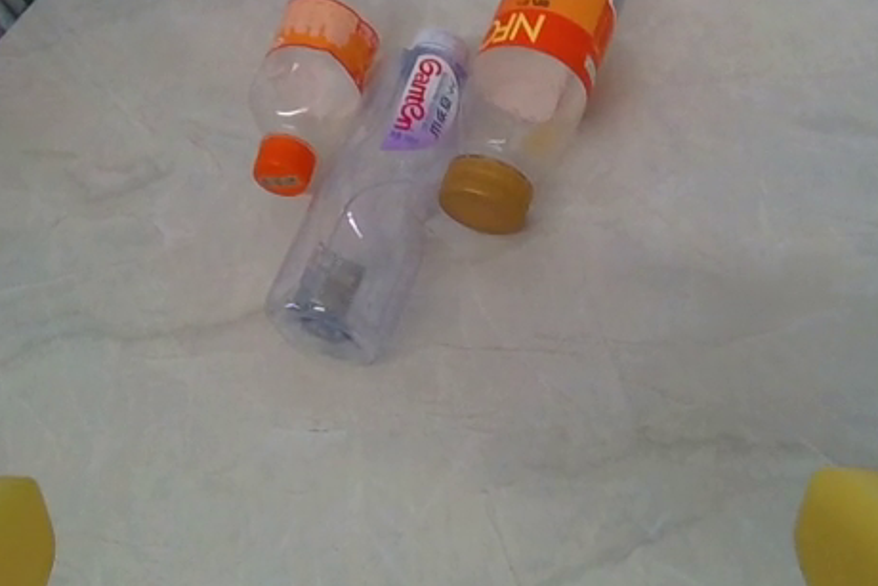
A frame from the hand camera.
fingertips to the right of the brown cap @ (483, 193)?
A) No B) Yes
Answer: A
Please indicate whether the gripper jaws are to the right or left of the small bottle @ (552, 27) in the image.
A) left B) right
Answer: A
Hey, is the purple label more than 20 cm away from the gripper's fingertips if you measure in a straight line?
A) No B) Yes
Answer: B
